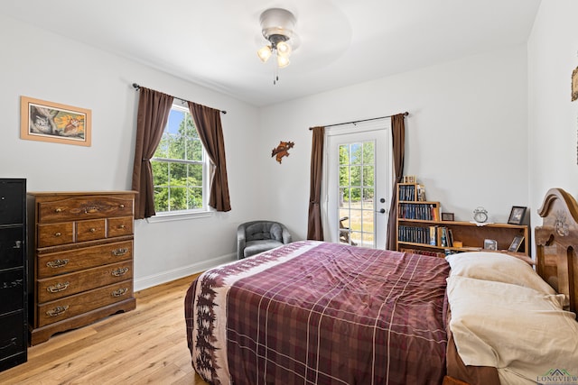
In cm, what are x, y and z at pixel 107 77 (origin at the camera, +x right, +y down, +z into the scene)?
(-207, -130, 301)

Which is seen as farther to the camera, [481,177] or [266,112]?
[266,112]

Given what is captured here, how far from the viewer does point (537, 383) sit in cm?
92

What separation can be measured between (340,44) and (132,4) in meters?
1.87

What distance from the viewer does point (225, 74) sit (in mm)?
3574

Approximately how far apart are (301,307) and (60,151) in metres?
2.90

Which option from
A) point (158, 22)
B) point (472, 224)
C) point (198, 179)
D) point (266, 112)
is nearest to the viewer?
point (158, 22)

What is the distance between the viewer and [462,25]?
2520 millimetres

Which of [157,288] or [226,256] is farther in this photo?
[226,256]

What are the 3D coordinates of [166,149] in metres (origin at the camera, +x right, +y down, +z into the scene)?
(-1.69, -0.60, 3.67)

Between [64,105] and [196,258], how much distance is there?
244cm

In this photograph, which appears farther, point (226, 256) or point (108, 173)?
point (226, 256)

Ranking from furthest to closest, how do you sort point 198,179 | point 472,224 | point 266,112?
point 266,112 → point 198,179 → point 472,224

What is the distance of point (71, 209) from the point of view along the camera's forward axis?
2.38 meters

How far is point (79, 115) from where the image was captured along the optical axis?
281 cm

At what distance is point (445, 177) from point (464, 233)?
0.71m

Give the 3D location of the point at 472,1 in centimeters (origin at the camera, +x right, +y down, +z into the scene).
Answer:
(152, -158, 219)

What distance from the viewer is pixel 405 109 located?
3.53 metres

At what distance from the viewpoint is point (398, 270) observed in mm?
1998

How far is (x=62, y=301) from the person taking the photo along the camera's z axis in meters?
2.31

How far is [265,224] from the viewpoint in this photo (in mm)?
4574

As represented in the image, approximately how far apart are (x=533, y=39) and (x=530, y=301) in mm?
2712

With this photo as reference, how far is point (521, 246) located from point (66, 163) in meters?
4.78
